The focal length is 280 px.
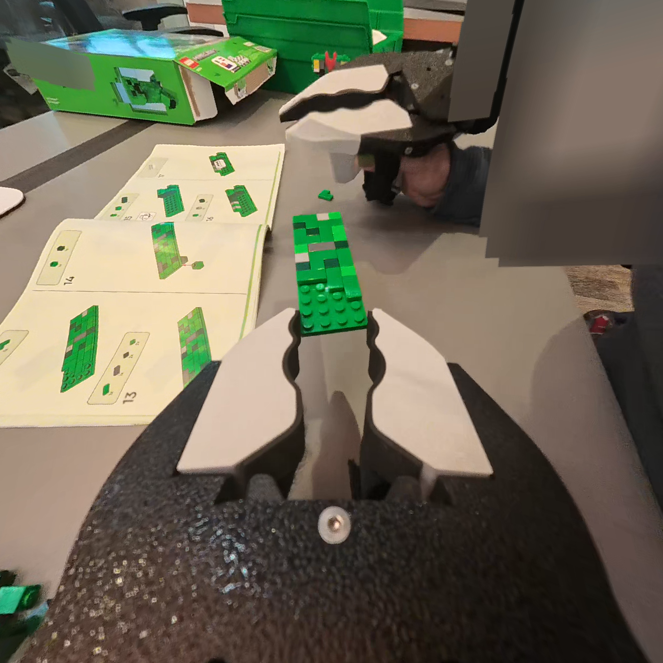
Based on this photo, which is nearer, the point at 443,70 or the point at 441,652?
the point at 441,652

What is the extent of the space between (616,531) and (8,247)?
0.482m

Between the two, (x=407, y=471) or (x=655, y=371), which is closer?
(x=407, y=471)

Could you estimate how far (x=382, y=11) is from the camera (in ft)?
1.841

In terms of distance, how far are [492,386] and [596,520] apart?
0.078 m

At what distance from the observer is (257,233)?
24.7cm

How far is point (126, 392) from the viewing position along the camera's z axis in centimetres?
17.2

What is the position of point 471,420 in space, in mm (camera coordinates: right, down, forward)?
(37, 24, 74)

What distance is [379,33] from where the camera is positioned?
1.861 feet

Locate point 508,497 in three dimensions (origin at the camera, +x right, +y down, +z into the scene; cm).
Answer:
(3.7, 3.4, 5.8)

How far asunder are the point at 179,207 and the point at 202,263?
0.116 m

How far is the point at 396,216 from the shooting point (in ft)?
0.993

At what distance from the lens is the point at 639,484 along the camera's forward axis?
14.9 cm

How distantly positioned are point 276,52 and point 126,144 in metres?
0.327

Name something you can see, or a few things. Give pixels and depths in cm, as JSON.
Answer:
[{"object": "grey tabletop", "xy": [448, 323], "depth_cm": 21.4}, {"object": "opened green set box", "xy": [125, 82], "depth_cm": 41.0}, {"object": "green bin", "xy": [308, 39], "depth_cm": 48.4}, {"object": "instruction booklet", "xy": [150, 280], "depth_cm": 22.1}]

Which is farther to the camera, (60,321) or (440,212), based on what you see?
(440,212)

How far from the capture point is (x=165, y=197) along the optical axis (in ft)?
1.015

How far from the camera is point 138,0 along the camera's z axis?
9.027 feet
